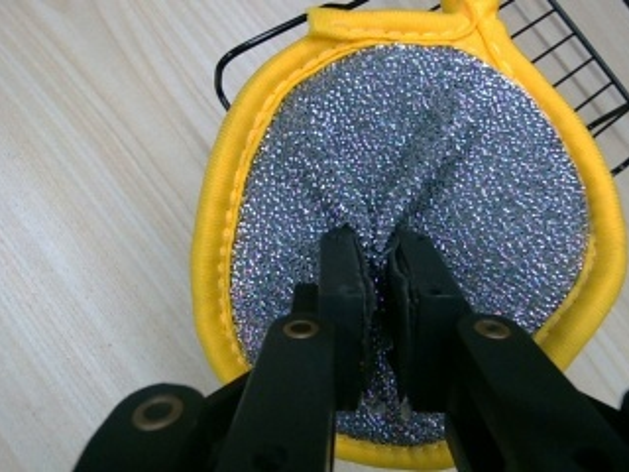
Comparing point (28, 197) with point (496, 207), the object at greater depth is point (28, 197).
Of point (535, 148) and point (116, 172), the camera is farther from point (116, 172).
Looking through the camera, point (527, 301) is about 4.3 in away.
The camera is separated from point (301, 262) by 4.2 in.
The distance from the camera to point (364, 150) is 4.2 in.
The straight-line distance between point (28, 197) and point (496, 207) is 8.4 in.
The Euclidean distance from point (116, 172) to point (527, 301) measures 7.8 in.
